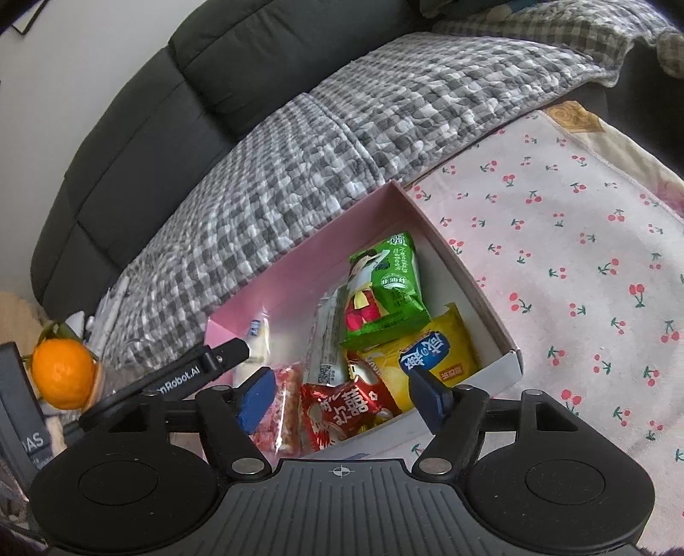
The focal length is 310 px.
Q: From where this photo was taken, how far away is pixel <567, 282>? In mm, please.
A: Around 177 mm.
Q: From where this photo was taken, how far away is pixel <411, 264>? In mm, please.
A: Around 212 mm.
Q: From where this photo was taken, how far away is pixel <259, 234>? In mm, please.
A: Around 347 mm.
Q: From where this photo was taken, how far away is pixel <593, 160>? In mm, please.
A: Around 201 mm.
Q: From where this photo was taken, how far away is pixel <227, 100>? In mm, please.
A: Around 632 mm.
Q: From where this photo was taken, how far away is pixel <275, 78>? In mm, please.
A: Around 591 mm.
